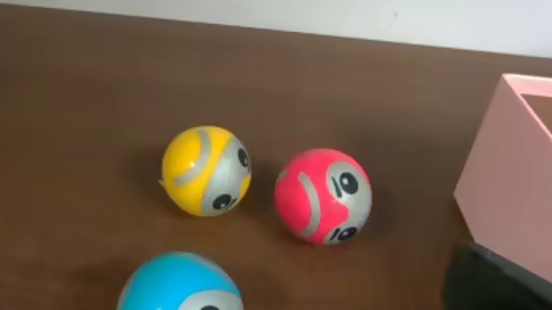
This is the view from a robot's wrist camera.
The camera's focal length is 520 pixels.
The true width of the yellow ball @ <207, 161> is 0.057 m.
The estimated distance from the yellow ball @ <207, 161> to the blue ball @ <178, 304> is 0.112 m.
